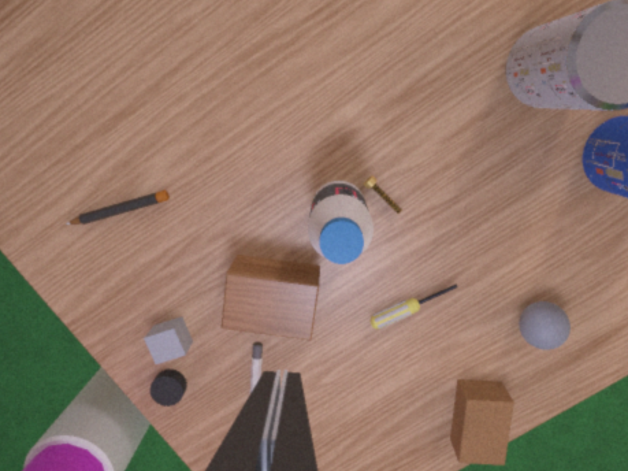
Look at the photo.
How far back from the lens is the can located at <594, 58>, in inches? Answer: 12 inches
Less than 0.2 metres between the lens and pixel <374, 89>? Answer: no
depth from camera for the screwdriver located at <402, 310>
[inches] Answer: 19 inches
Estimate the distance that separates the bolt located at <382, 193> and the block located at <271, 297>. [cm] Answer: 13 centimetres
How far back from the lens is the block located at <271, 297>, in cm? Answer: 43 centimetres
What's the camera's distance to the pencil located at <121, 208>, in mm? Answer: 459 millimetres
